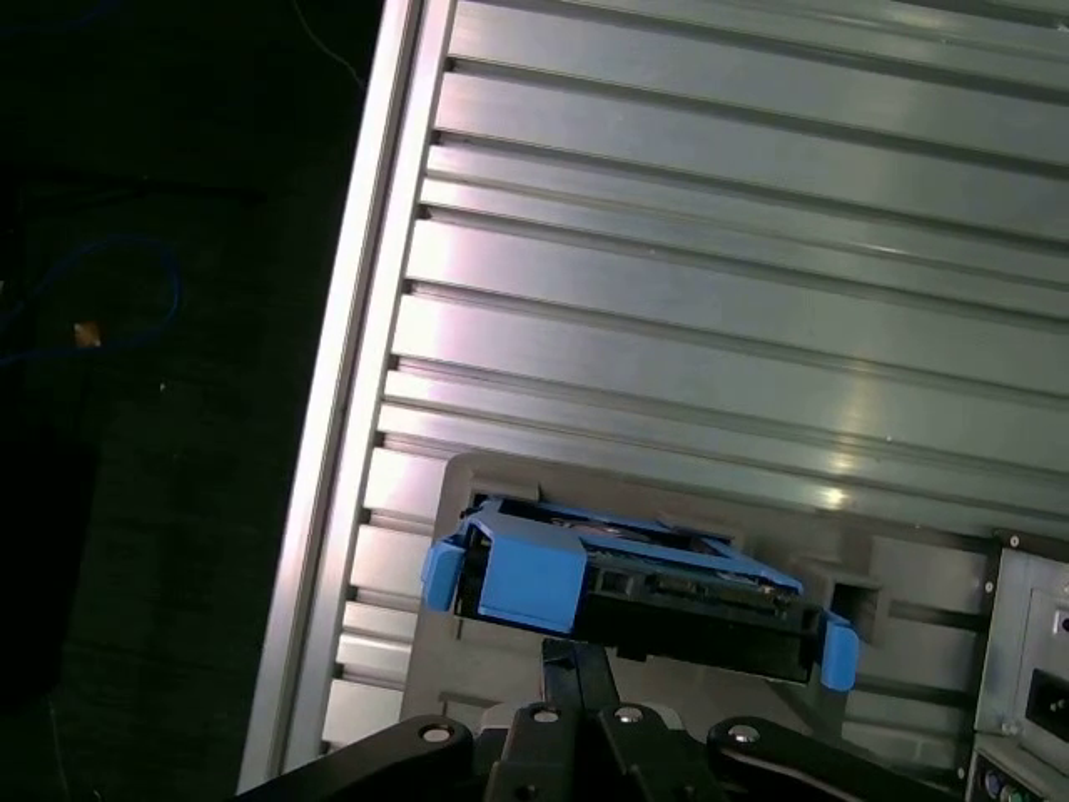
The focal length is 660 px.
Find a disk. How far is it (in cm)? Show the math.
Pixel: (645, 590)
Edges: (434, 544), (855, 633)
Size in pixels = √((855 − 434)² + (633 − 544)²) = 430 px
Real size ≈ 11.3 cm
Depth = focal length × real size / size in pixels = 660 × 11.3 / 430 = 17.3 cm
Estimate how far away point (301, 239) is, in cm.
116.8
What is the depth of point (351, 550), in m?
0.34
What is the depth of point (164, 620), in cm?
114.6
